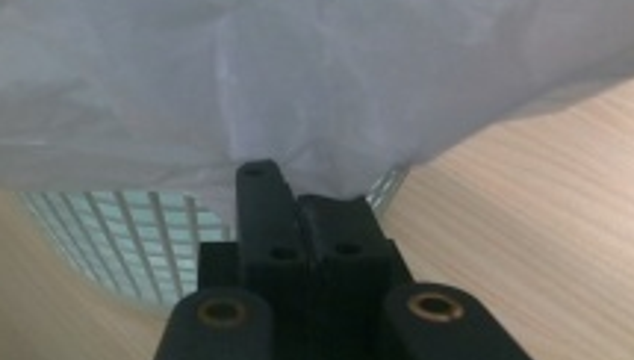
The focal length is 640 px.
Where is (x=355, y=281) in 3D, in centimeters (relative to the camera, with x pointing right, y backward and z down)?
(0.5, -8.5, 1.3)

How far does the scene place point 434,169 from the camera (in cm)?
35.8

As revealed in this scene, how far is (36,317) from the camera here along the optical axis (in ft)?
0.930

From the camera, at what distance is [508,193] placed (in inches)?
13.86

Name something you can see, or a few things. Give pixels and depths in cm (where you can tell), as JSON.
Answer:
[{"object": "basket", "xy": [125, 225], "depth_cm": 20.4}, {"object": "film", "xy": [199, 4]}]

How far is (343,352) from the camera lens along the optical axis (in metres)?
0.087

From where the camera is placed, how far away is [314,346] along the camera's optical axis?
8.6 cm

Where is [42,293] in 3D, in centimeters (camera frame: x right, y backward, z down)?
(-13.0, -29.0, 5.4)

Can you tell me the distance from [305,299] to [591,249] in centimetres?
28.5

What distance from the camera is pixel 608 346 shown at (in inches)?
12.00

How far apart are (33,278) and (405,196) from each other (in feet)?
0.630

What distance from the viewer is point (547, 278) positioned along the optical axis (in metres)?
0.323

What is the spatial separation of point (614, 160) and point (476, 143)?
73 mm

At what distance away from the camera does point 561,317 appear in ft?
1.020
